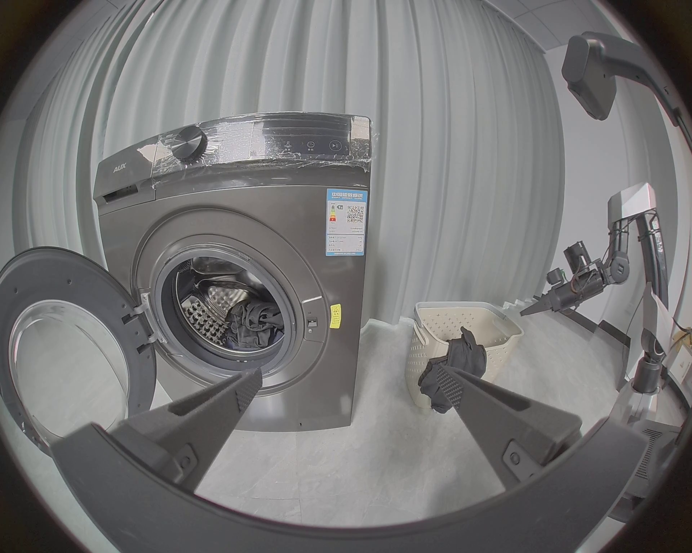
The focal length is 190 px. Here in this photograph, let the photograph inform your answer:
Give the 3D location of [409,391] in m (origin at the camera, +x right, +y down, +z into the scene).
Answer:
(0.262, 0.481, 0.675)

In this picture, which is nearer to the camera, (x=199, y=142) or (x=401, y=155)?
(x=199, y=142)

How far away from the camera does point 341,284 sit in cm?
34.2

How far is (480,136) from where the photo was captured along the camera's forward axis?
788 millimetres

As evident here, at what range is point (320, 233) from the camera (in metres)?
0.30

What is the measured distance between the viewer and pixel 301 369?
1.327 ft

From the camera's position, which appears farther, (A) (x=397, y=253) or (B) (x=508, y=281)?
(B) (x=508, y=281)

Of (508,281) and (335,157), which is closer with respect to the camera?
(335,157)

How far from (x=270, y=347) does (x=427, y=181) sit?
1033mm

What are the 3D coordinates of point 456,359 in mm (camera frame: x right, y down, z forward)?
(305, 232, 444)

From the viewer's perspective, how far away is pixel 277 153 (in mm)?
239

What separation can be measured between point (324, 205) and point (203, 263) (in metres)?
0.55

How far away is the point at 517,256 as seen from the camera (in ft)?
3.80

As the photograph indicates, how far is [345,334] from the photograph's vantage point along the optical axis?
0.38 m

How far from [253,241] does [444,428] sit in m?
0.84

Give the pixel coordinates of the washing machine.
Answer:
[252, 209]

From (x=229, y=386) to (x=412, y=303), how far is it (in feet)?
3.90

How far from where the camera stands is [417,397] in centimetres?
60.6
